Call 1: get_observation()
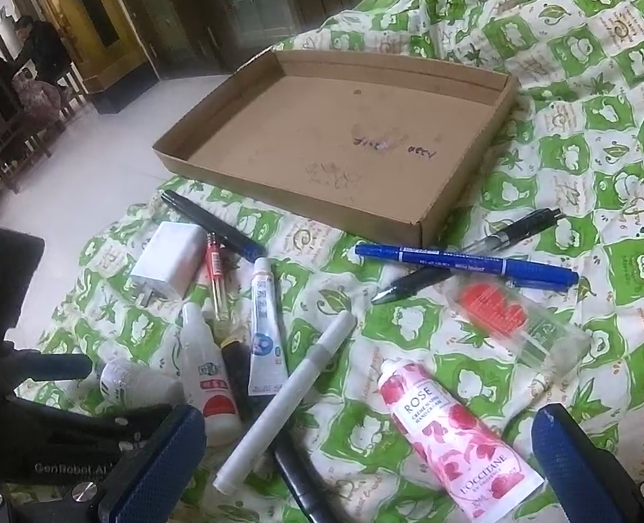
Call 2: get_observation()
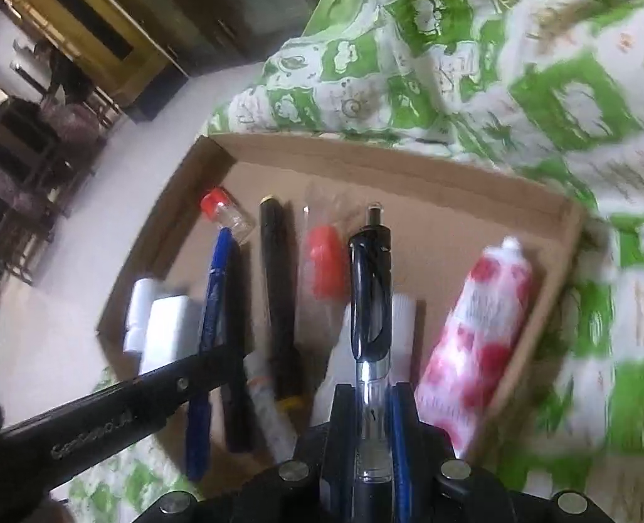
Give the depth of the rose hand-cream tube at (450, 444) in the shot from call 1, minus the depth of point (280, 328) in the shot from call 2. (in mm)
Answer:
-50 mm
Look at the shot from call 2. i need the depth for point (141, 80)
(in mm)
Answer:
Roughly 2153 mm
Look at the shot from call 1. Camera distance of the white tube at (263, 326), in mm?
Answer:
Roughly 233 mm
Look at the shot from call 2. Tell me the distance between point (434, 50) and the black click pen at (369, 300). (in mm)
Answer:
Roughly 155 mm
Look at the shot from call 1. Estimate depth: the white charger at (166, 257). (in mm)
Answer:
Roughly 278 mm
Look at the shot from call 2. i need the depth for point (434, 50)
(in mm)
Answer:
Roughly 186 mm
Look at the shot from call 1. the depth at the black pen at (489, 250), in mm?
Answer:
Roughly 231 mm
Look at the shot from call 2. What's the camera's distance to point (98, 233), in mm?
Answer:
Roughly 1887 mm
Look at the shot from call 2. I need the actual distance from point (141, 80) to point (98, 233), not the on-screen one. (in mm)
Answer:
Roughly 1058 mm
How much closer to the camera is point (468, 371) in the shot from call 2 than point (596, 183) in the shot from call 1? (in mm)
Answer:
69 mm
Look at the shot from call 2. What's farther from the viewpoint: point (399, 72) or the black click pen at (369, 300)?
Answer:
Point (399, 72)
